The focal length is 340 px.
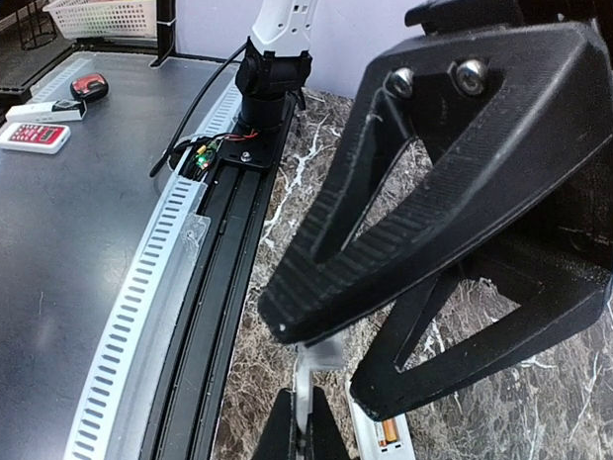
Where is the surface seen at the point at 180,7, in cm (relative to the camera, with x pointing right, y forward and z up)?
(-24.3, 53.0, 43.3)

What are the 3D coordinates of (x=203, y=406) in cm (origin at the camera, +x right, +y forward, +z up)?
(-9.0, 26.2, -15.5)

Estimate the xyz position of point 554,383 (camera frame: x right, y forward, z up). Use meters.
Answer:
(0.324, 0.330, -0.199)

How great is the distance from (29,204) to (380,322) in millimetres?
455

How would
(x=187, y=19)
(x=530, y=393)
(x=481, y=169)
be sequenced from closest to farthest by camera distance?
1. (x=481, y=169)
2. (x=530, y=393)
3. (x=187, y=19)

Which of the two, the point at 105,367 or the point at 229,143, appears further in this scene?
the point at 229,143

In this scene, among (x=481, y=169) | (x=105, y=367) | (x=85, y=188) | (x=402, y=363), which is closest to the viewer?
(x=481, y=169)

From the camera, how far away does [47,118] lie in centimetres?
41.3

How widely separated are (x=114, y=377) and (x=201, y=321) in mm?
102

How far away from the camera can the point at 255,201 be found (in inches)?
16.41

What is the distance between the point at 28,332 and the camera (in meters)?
0.249

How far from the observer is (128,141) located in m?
0.430

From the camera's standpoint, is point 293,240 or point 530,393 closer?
point 293,240

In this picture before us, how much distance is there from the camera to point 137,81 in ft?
1.735

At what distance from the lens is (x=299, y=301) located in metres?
0.058

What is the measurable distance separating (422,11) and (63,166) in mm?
476

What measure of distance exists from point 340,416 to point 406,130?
278mm

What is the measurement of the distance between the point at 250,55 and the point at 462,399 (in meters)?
0.468

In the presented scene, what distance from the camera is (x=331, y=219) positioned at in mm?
68

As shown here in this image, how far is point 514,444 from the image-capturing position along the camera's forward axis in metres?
0.277

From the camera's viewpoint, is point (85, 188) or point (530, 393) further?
point (85, 188)

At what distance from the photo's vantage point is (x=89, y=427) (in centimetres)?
21.9

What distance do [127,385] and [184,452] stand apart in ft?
0.258
